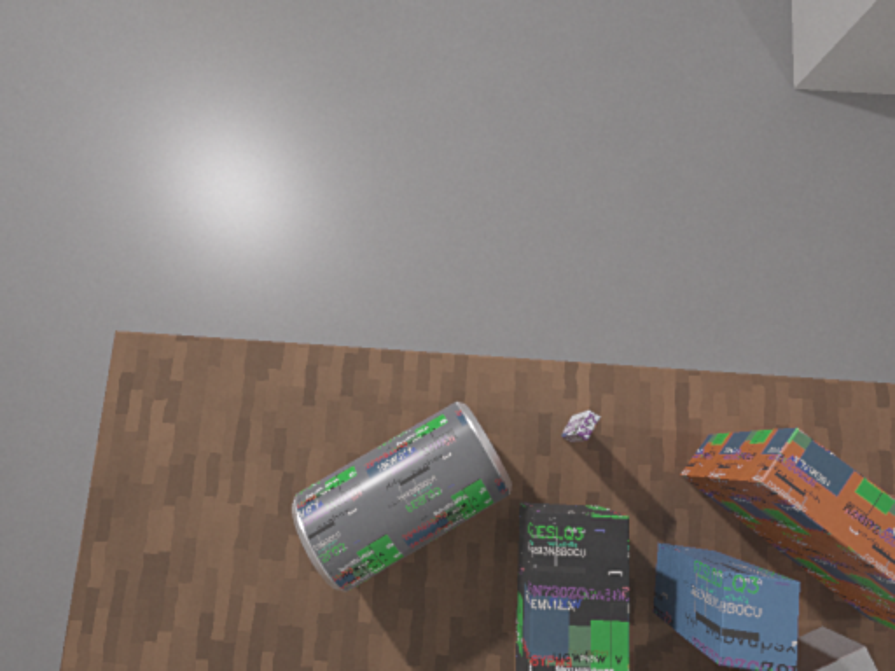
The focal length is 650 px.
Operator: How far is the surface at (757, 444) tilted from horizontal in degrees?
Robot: 90
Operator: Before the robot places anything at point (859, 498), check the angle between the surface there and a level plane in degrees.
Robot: 0
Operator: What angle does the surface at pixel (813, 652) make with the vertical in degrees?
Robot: 0
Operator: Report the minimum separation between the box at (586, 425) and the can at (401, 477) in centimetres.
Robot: 4.7
